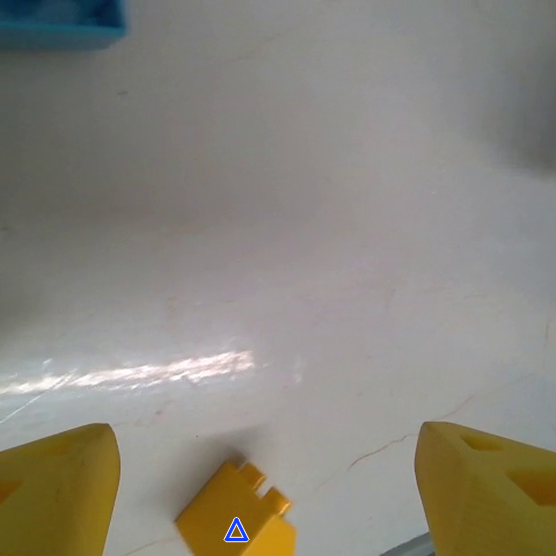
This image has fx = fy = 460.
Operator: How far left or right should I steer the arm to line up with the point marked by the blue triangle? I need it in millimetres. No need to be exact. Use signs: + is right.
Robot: -9
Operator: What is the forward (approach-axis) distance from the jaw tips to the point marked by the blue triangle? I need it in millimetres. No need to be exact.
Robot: 29
